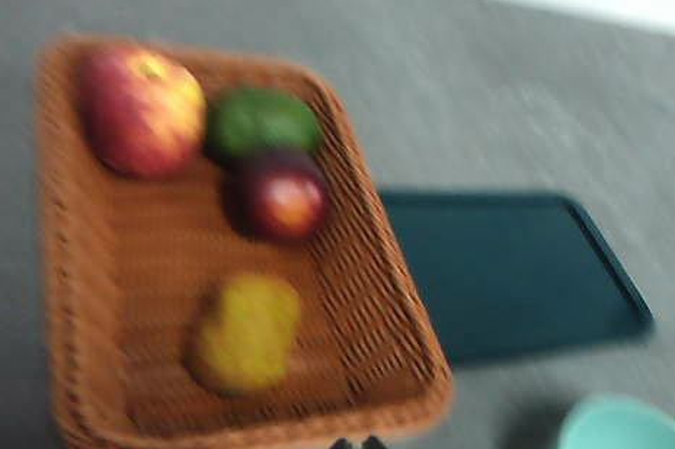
> Could you check if the golden oval fruit is to the left or right of the wicker basket at (101, 387) in this image?
right
> At a 3 centimeters opening, is the golden oval fruit narrow enough for the gripper fingers?
No.
> In the wrist camera's frame, what's the left/right, up/down and forward/back translation from the golden oval fruit at (242, 332) to the apple at (143, 109)? In centimetres, please.
left 6.5 / up 12.6 / forward 4.8
> To reach the apple in this image, which way should the wicker basket at (101, 387) go vertically?
up
